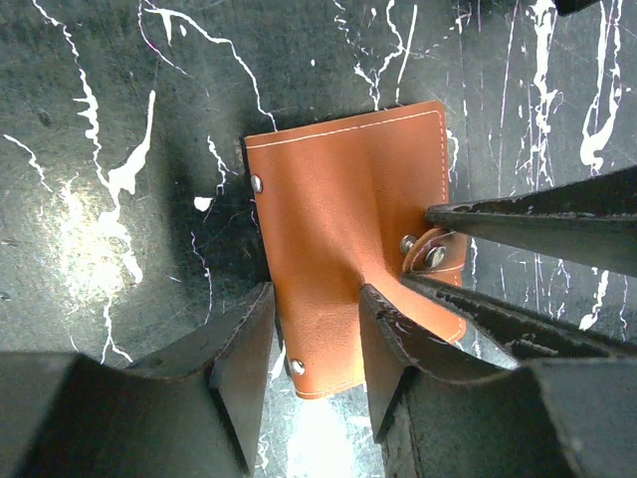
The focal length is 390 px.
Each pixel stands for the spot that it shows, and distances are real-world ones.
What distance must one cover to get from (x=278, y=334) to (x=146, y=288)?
0.054m

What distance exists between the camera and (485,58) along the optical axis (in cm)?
16.0

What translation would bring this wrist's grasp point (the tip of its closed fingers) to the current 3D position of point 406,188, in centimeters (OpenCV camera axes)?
(3.5, -4.0, 0.1)

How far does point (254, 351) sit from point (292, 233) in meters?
0.050

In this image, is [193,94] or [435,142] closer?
[193,94]

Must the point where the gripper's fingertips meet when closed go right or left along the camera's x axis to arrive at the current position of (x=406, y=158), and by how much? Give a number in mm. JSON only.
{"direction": "right", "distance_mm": 35}

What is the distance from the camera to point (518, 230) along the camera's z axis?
0.372 ft

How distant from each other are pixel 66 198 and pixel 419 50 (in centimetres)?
13.7

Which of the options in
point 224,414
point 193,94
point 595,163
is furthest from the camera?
point 595,163

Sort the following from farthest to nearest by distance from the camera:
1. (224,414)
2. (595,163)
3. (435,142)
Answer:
(595,163) > (435,142) > (224,414)

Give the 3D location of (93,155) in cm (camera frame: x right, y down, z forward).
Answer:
(-7.3, -2.8, 12.3)

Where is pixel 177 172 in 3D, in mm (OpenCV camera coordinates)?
(-49, -24, 133)

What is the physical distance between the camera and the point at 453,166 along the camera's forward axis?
0.549 feet

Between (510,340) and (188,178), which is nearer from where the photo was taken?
(510,340)

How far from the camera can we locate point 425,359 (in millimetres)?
77

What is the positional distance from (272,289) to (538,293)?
0.149m

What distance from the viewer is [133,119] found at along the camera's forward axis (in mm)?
124

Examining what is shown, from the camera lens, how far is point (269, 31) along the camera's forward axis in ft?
0.431

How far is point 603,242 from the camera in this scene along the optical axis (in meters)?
0.093

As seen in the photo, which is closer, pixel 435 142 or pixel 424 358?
pixel 424 358

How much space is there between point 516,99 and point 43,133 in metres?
0.182

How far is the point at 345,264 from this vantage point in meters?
0.148

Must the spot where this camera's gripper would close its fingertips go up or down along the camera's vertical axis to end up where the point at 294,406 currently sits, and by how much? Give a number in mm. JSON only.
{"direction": "down", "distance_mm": 53}

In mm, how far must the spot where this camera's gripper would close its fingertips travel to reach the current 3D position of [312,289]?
3

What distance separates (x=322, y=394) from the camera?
0.525 ft

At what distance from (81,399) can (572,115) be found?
8.59 inches

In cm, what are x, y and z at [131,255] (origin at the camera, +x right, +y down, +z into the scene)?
(-6.5, 0.4, 13.4)
